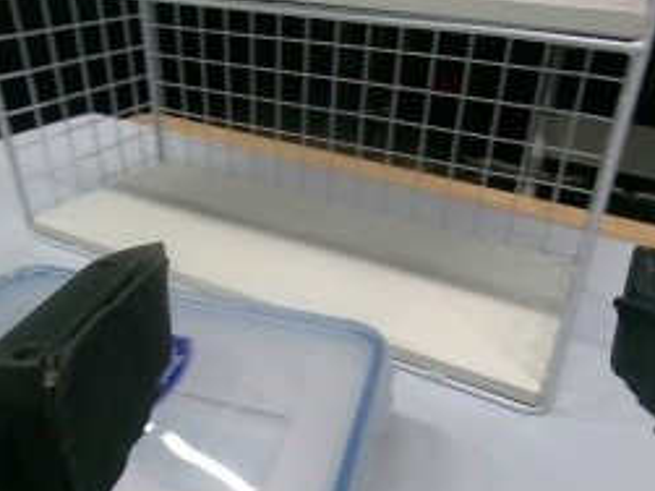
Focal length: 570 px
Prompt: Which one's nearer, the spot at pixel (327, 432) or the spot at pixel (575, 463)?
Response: spot at pixel (327, 432)

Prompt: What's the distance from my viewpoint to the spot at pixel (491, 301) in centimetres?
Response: 36.8

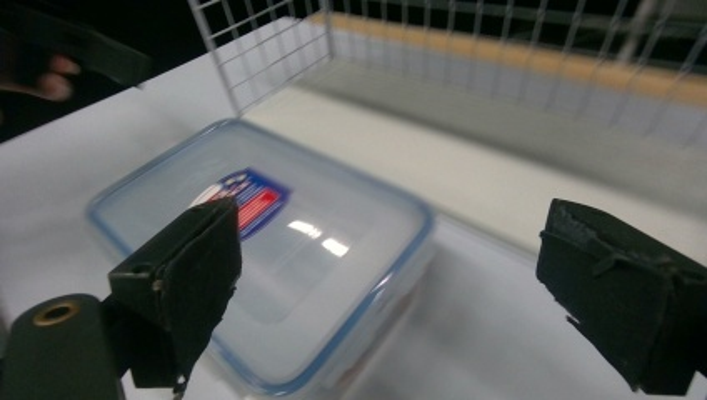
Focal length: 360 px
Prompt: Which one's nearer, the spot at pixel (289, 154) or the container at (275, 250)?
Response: container at (275, 250)

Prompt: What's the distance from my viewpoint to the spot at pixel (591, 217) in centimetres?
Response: 7.9

